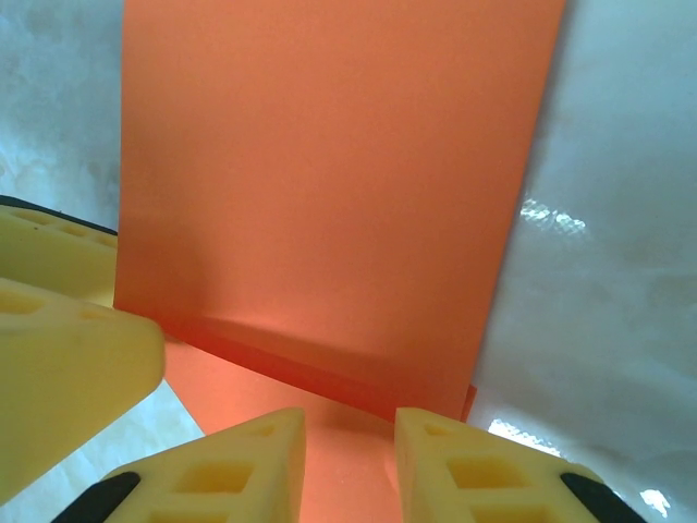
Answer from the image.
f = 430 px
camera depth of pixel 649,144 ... 8.1 cm
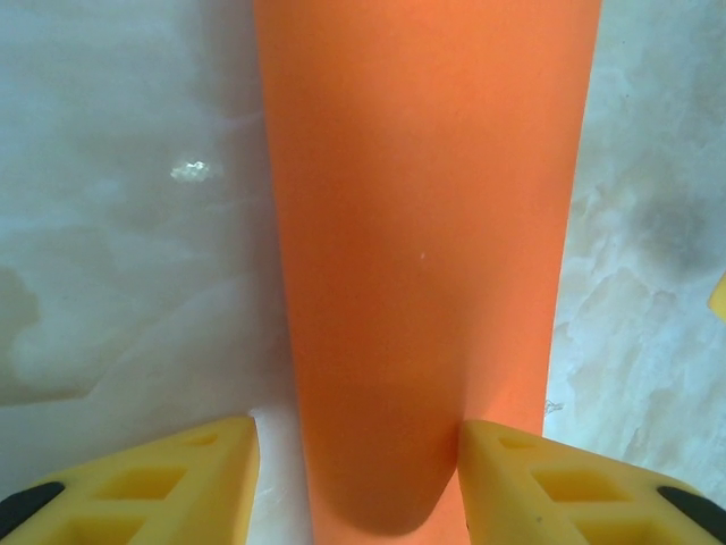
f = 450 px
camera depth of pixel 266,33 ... 7.5 cm
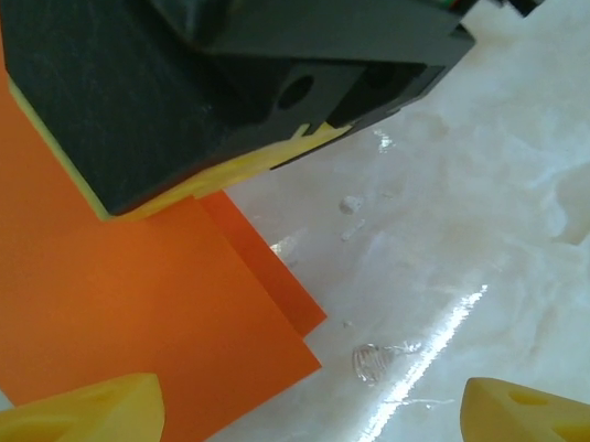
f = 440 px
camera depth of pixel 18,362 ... 13.3 cm
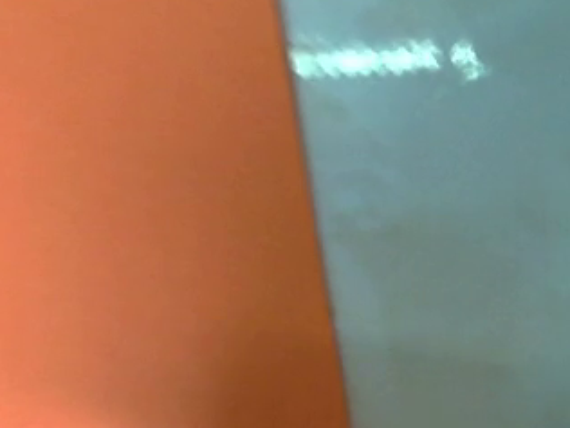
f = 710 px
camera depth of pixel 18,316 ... 10.9 cm
